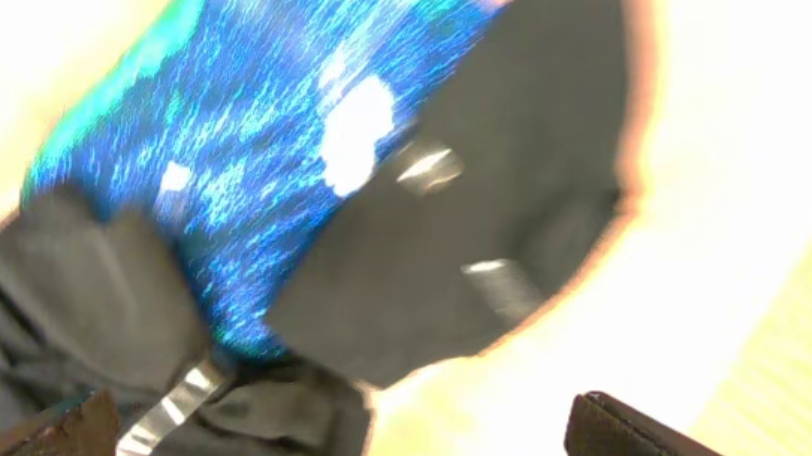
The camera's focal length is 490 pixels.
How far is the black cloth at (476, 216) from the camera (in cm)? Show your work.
True size ≈ 19.6 cm
Edges: (347, 376), (624, 35)
Size in pixels = √((624 - 347)² + (376 - 35)²) = 439 px
Distance from the camera = focal length · true size / size in pixels = 490 · 19.6 / 439 = 21.9 cm
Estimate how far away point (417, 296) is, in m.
0.209
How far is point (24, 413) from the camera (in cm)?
19.5
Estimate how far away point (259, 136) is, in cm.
21.3
